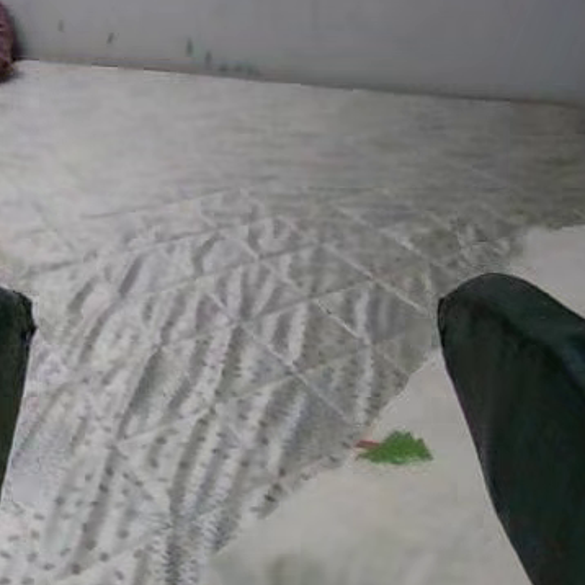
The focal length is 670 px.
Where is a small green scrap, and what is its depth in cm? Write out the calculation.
Position in the image: (401, 450)
Edge pixels: (368, 448), (427, 448)
Span in the image = 427 − 368 = 59 px
Real span ≈ 3.6 cm
Depth = focal length × real span ÷ span in the image = 670 × 3.6 ÷ 59 = 40.9 cm
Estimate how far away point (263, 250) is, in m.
0.803
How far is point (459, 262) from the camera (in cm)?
78.9
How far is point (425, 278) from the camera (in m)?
0.759
